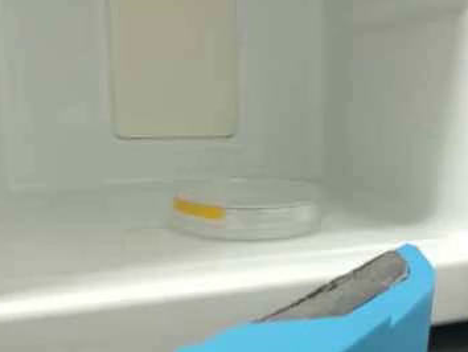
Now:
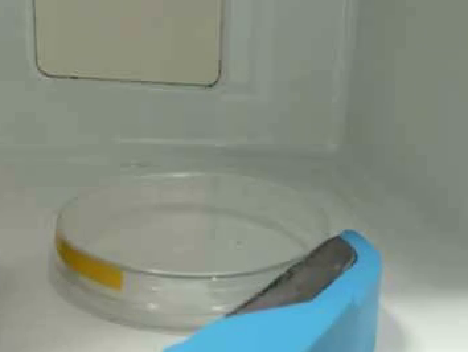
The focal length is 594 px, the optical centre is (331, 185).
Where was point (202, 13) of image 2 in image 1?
[221, 105]
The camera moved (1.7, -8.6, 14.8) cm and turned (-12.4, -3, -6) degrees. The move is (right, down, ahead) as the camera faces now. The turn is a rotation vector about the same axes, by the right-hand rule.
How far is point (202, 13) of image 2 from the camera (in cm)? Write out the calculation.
Same point in image 1: (221, 105)
Lens distortion: small
Without the rotation = (221, 105) rotated by (12.4, 3, 6) degrees = (264, -41)
Parallax in x = 264 − 202 = 62 px
Pixels from centre = 264 − 331 = -67 px
Depth = (focal length × move right − pixels from centre × move ahead) / parallax = (594 × 1.7 − (-67) × 14.8) / 62 = (1009.8 − (-991.6)) / 62 = 2001.4 / 62 = 32.3 cm
